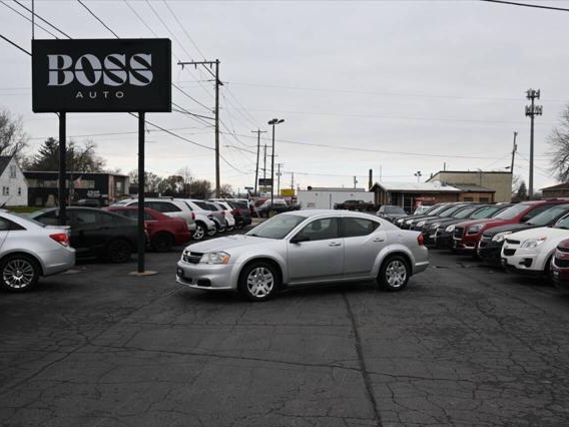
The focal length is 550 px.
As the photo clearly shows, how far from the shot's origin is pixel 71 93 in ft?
41.0

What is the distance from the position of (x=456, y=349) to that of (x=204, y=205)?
20339 mm

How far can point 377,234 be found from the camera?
10.1 metres

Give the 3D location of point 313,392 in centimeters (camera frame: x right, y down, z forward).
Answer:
(25, 158, 484)

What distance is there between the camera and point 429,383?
16.7ft

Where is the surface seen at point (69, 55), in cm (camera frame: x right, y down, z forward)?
(-481, -353, 1235)

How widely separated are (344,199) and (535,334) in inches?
2695

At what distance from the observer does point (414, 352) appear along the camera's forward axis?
241 inches

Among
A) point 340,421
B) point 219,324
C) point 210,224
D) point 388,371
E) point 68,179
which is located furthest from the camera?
point 68,179

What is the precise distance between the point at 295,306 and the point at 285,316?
2.56 ft

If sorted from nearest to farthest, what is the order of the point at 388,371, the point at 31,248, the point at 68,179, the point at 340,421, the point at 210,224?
the point at 340,421
the point at 388,371
the point at 31,248
the point at 210,224
the point at 68,179

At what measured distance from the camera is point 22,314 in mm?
8253

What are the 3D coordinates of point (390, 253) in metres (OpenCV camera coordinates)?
(1.96, 0.73, 10.12)

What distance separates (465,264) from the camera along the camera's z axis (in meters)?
15.4

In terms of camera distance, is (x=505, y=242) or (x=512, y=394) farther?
(x=505, y=242)

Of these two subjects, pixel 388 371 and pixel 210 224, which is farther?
pixel 210 224

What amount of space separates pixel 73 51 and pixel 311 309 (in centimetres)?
815

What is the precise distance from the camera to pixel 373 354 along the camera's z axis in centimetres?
603

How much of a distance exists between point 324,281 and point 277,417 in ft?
17.5

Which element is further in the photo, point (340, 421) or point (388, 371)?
point (388, 371)

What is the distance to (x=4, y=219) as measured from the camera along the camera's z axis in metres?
10.1

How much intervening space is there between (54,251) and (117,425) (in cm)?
689

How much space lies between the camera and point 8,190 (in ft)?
228
